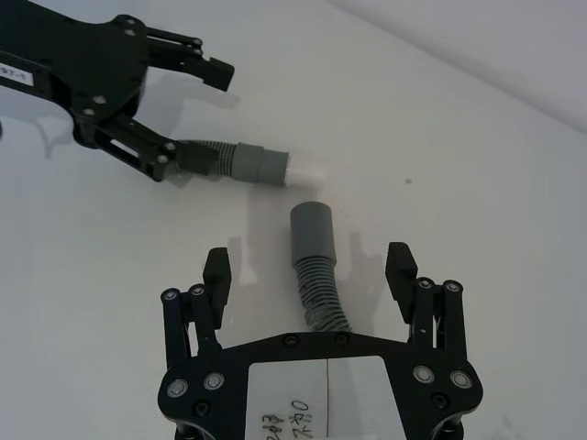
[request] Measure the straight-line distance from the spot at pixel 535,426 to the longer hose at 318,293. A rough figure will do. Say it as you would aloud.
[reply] one hundred thirty millimetres
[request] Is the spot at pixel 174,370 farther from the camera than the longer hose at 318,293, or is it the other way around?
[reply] the longer hose at 318,293
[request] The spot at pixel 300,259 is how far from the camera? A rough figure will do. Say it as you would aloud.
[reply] one hundred ninety-three millimetres
